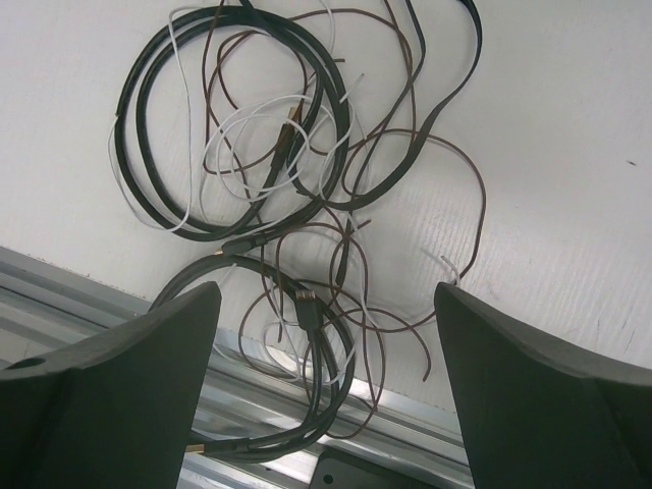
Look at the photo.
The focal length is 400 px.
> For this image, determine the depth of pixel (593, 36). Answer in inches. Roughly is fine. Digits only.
9
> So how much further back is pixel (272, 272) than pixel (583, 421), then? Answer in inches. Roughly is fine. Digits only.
8
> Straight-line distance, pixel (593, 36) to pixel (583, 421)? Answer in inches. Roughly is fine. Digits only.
10
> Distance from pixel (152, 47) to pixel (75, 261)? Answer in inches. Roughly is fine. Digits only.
6
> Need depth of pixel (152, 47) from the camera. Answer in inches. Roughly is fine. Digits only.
11
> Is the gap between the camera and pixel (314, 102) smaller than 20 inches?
yes
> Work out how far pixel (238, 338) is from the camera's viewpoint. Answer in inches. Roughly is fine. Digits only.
11
